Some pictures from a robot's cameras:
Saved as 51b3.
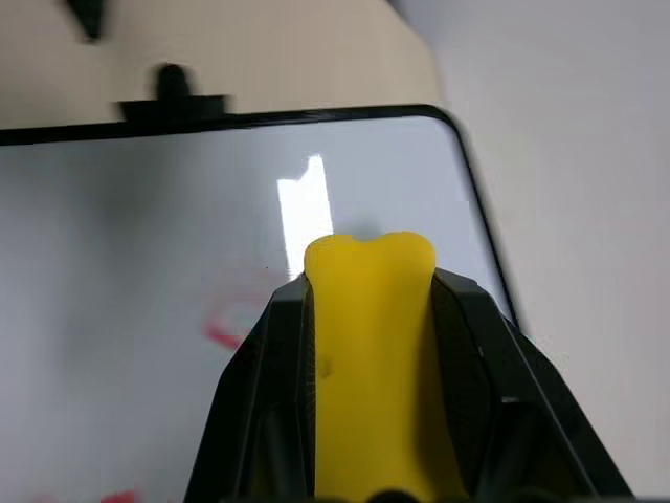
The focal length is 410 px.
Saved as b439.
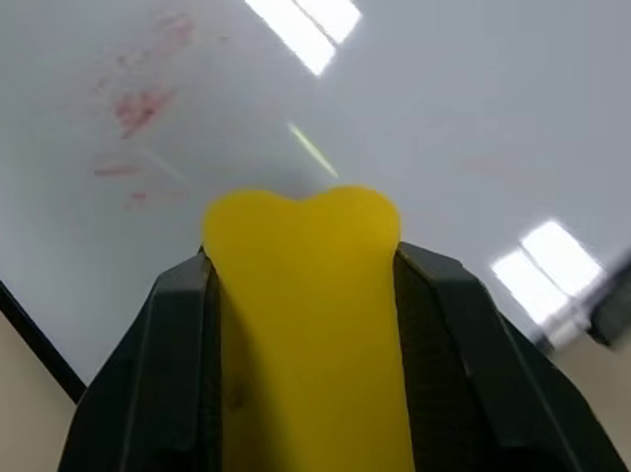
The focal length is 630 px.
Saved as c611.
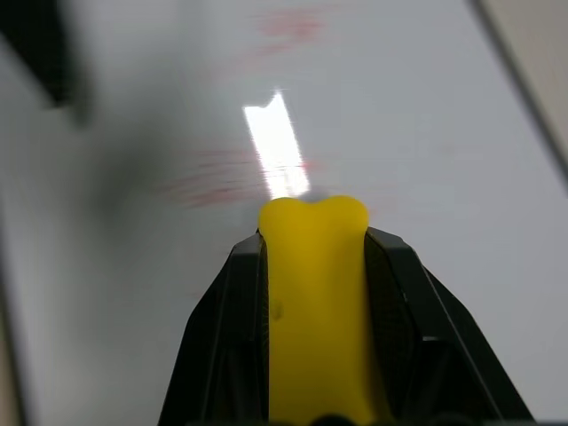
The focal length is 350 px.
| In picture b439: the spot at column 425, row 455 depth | 82 millimeters |
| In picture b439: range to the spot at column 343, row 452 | 85 millimeters |
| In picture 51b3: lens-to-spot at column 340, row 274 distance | 94 millimeters |
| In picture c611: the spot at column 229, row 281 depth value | 72 millimeters |
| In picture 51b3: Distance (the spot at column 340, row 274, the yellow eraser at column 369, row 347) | 18 millimeters |
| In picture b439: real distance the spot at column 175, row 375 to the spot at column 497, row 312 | 38 millimeters |
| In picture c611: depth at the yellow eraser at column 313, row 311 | 85 millimeters |
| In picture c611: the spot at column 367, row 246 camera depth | 90 millimeters |
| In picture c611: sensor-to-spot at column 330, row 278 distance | 89 millimeters |
